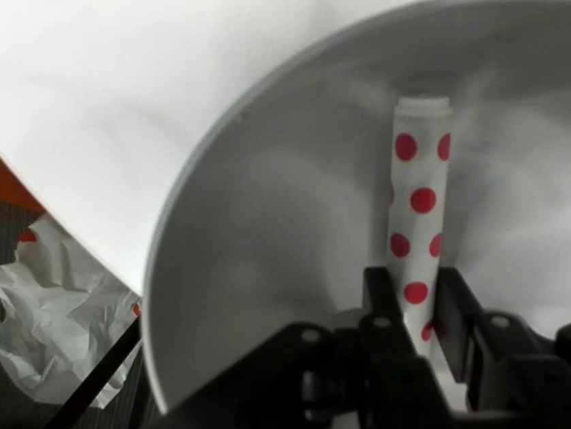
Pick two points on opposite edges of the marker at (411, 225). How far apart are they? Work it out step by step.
Actual span ≈ 1.7 cm
Edges: (387, 224), (442, 227)
Apparent span = √((442 - 387)² + (227 - 224)²) = 55 px
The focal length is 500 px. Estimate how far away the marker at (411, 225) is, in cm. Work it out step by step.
Depth = focal length · actual span / apparent span = 500 · 1.7 / 55 = 15.5 cm
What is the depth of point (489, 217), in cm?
17.6
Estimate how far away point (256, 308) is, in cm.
15.6
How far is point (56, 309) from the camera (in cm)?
77.8
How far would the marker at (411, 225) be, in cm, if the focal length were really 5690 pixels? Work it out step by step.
Depth = focal length · actual span / apparent span = 5690 · 1.7 / 55 = 175.9 cm
